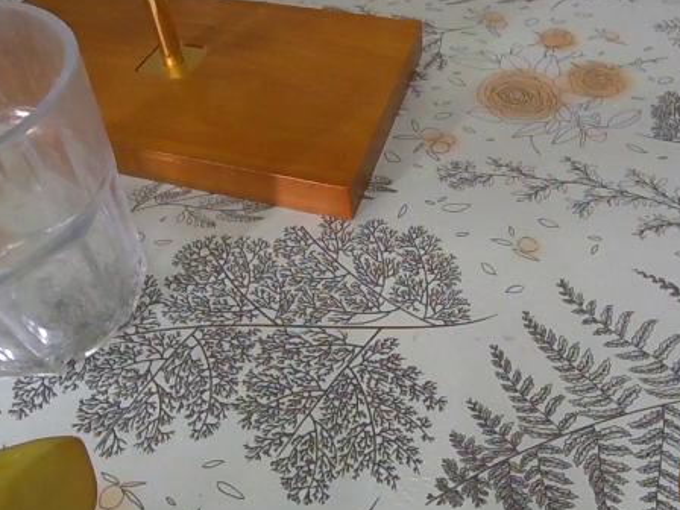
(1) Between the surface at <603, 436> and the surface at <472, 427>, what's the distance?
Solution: 1.5 in
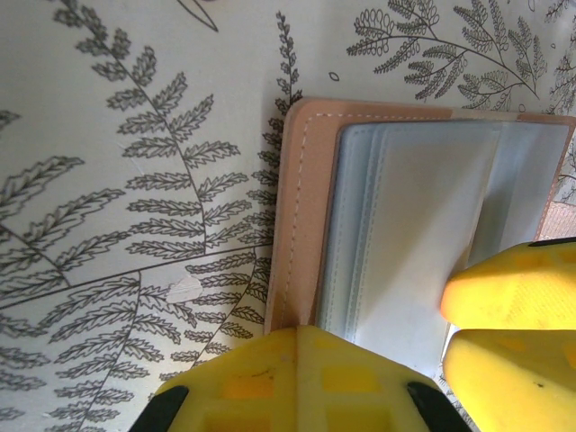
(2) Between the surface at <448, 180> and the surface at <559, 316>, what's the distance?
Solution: 2.1 in
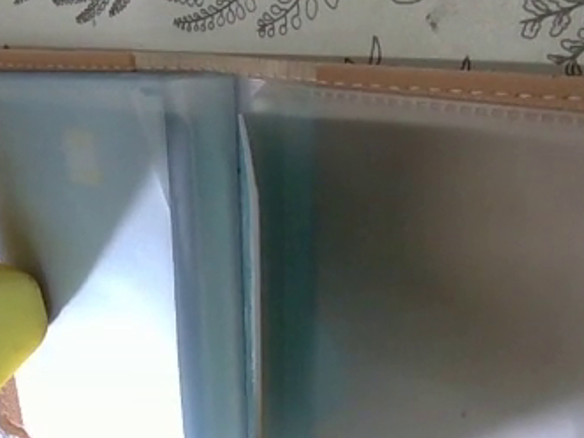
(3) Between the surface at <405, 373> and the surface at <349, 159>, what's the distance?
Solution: 1.5 in
